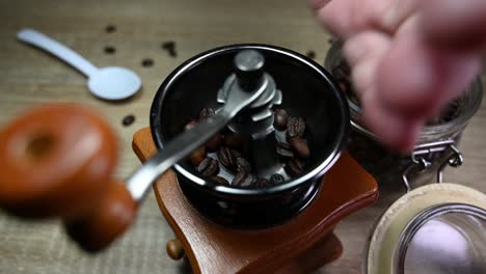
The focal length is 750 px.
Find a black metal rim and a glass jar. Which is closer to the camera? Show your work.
Black metal rim: at (253, 191), depth ≈ 37.1 cm
Glass jar: at (426, 144), depth ≈ 47.0 cm
Depths: 37.1 < 47.0
Answer: black metal rim
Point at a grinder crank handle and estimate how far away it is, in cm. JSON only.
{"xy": [190, 140], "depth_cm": 33.5}
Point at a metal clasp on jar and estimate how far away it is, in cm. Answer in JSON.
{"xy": [426, 163], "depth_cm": 47.2}
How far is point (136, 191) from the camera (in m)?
0.312
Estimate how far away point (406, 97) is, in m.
0.301
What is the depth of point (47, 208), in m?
0.277
